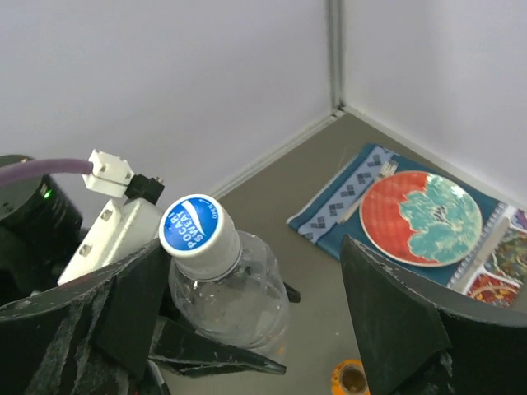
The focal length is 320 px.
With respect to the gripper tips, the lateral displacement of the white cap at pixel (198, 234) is 2.2 cm to the left.
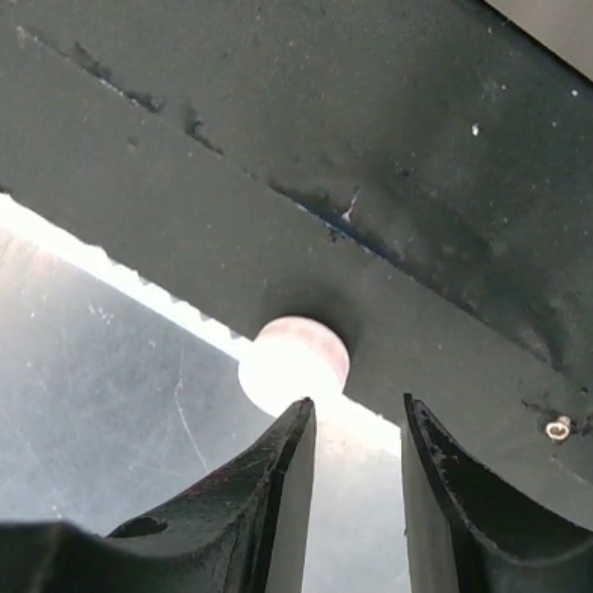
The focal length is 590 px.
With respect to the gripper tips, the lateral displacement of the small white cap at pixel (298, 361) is 1.7 cm to the left.
